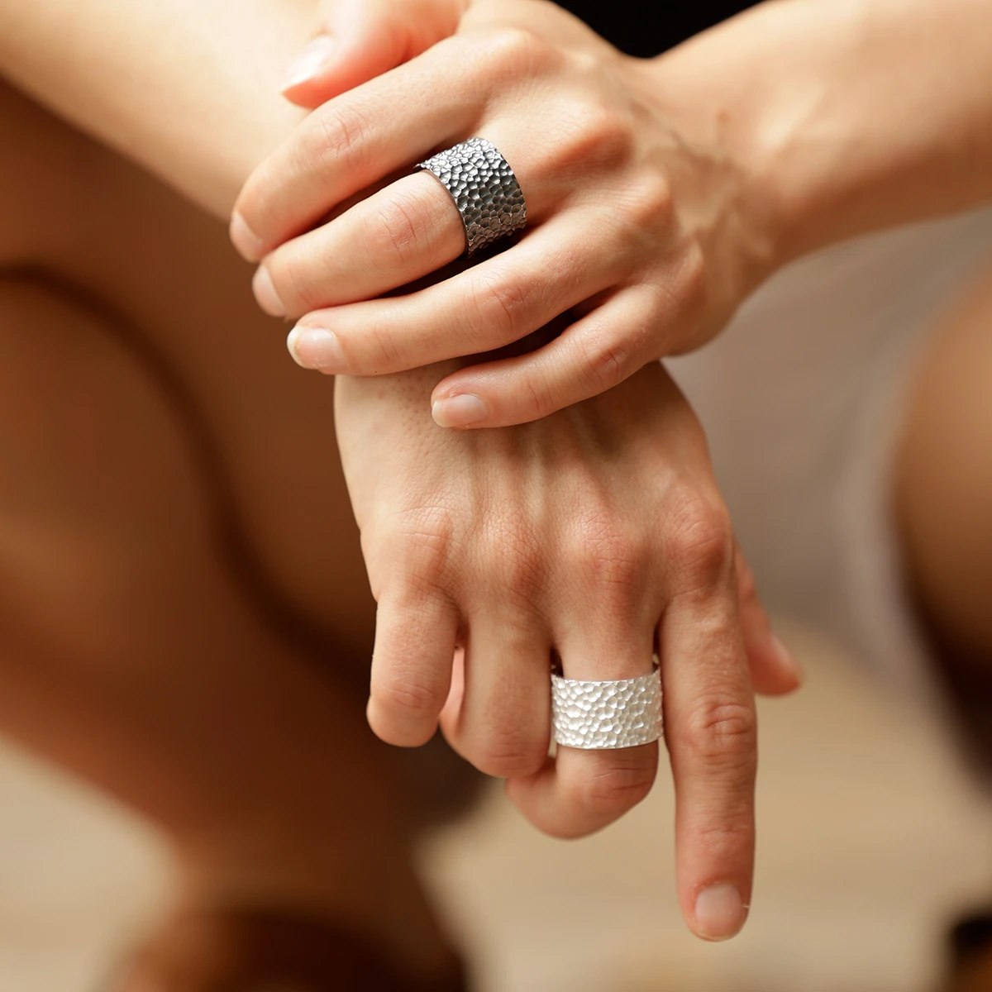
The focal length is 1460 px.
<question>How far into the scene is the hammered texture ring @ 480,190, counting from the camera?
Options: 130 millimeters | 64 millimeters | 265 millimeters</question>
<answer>265 millimeters</answer>
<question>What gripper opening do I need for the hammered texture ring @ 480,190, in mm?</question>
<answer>12 millimeters.</answer>
